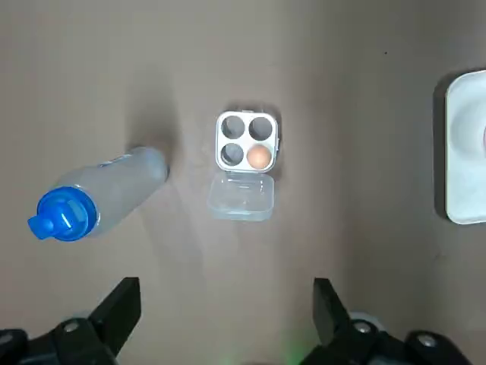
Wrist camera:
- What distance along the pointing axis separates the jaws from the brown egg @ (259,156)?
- Looks like 13.8 inches.
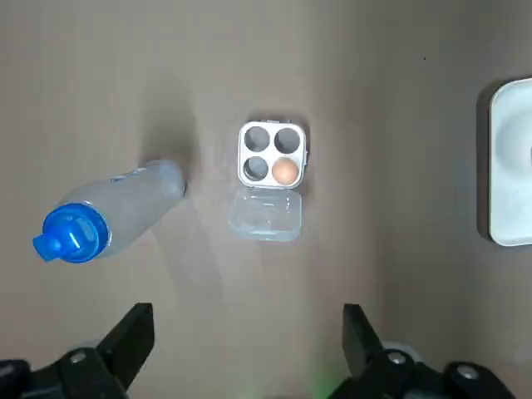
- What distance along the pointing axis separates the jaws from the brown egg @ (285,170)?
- Looks like 13.8 inches.
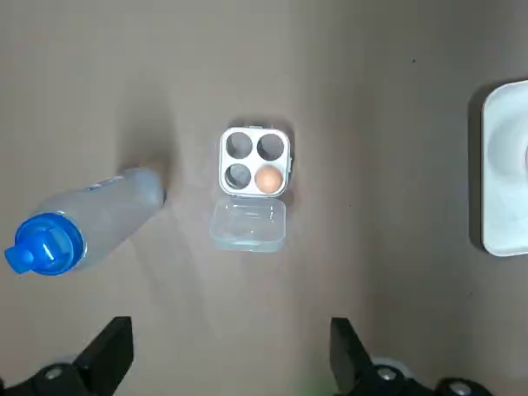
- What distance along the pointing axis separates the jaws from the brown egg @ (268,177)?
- Looks like 13.8 inches.
